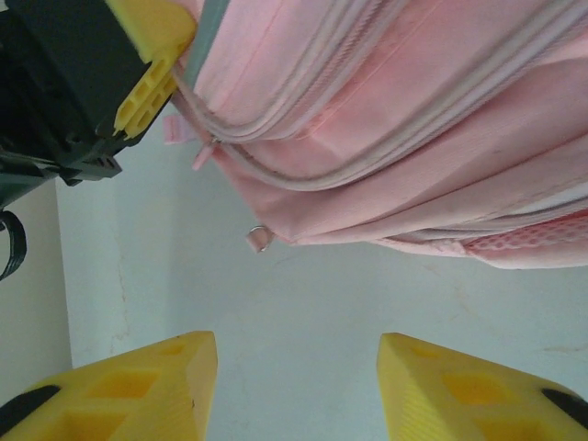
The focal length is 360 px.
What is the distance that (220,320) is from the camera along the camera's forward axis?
0.321 m

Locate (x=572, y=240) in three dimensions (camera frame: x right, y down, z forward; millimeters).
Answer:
(95, 7, 121)

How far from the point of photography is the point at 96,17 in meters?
0.146

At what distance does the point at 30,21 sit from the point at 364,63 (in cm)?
13.5

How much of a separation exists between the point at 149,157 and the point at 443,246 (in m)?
0.327

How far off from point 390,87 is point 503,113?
3.1cm

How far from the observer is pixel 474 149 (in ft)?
0.320

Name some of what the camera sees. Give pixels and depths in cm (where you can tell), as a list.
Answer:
- small metal ring (259, 239)
- bag (386, 110): 10.5 cm

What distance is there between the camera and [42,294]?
59.8cm

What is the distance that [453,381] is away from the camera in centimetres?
7.1

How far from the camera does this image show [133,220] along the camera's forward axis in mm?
412

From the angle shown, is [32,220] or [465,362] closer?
[465,362]

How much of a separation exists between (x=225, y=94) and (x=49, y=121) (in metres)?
0.082

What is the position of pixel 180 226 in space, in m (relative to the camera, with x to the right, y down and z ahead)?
(-0.109, 0.006, 0.351)

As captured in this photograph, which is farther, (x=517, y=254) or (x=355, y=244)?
(x=355, y=244)

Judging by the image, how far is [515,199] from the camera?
103mm

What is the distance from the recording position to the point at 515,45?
0.268ft

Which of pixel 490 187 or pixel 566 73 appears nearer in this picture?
pixel 566 73
